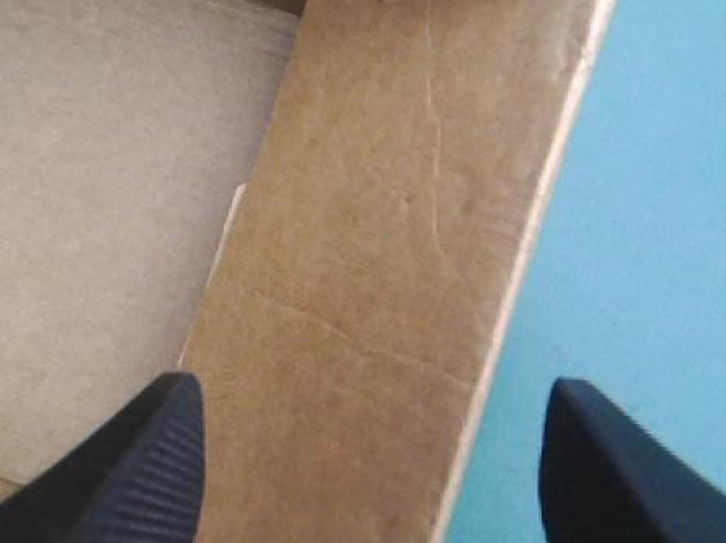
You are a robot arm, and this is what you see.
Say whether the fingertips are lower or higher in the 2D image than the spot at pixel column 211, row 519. higher
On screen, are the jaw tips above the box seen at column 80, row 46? no
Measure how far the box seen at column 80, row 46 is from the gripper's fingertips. 20.7 centimeters
